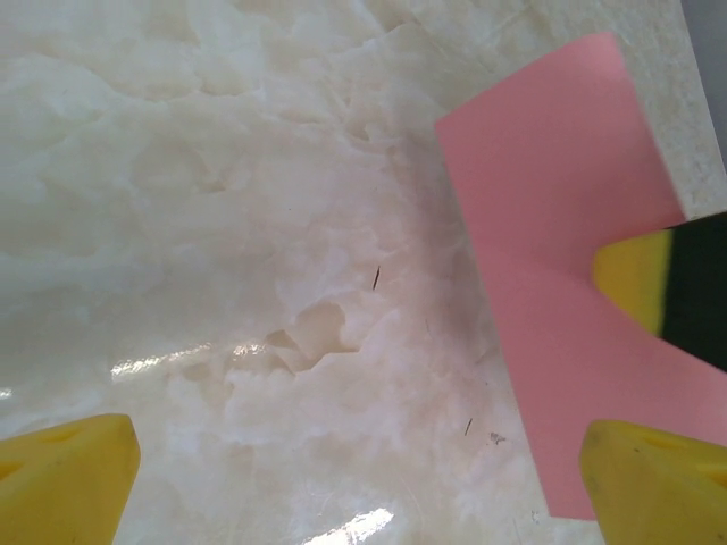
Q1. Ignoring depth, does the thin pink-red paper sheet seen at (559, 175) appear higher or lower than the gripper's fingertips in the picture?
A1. higher

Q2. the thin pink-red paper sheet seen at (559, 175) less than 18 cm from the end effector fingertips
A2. yep

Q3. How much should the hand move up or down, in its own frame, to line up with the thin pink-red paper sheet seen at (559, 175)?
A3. up: 3.1 cm

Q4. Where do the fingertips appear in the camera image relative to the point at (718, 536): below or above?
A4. above

